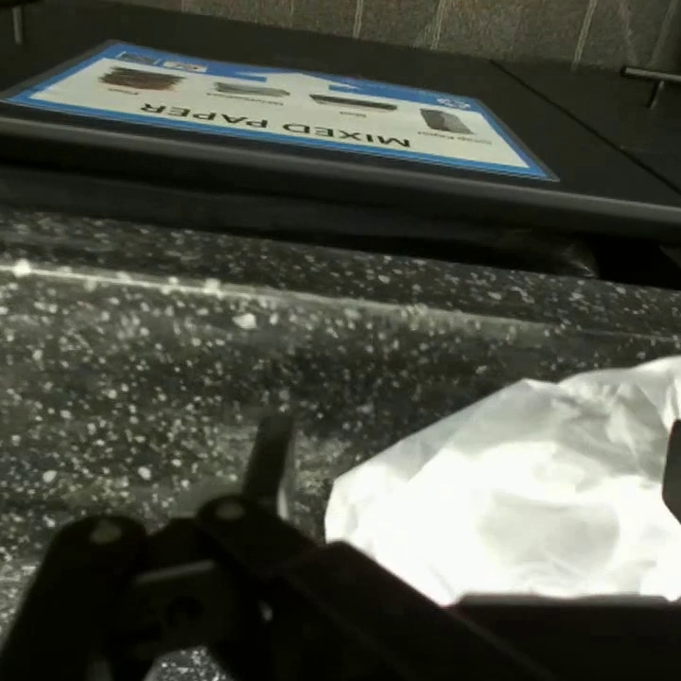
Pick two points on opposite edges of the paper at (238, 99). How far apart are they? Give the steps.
Actual span ≈ 28.2 cm
Opposite edges: (56, 72), (517, 142)
Span in the image = √((517 - 56)² + (142 - 72)²) = 466 px
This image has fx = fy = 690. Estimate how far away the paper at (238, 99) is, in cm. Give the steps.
Depth = focal length · actual span / span in the image = 690 · 28.2 / 466 = 41.8 cm
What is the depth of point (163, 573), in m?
0.108
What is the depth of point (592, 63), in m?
0.959
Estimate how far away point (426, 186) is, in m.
0.343
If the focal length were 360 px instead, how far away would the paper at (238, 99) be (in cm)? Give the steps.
Depth = focal length · actual span / span in the image = 360 · 28.2 / 466 = 21.8 cm
